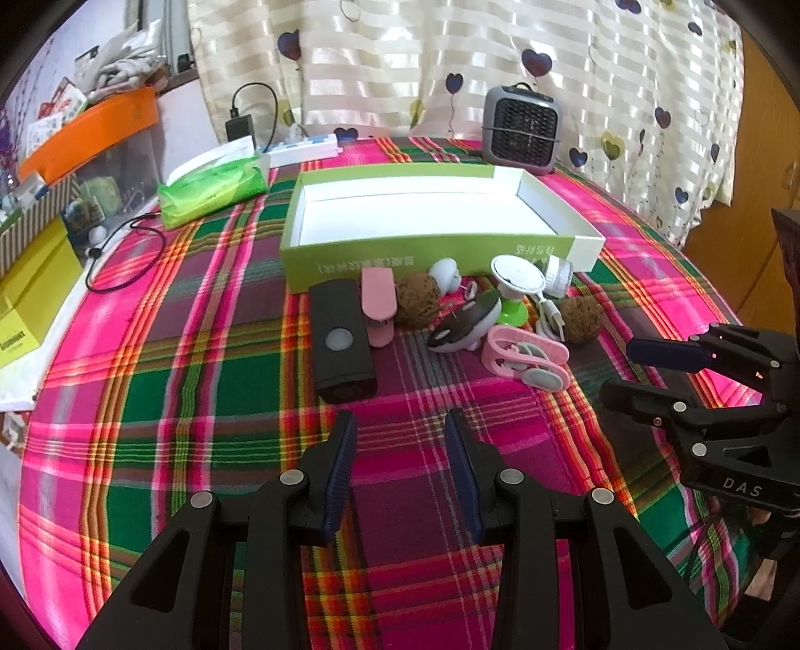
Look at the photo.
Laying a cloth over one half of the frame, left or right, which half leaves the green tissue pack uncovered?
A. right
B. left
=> A
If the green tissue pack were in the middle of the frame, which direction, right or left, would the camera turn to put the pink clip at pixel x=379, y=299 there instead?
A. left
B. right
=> B
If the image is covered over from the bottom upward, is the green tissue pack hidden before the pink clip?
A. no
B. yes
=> A
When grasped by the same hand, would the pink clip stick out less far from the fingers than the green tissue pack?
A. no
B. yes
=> B
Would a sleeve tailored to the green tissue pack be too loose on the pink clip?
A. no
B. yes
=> B
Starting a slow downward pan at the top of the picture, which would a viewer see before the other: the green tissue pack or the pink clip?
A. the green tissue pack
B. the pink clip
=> A
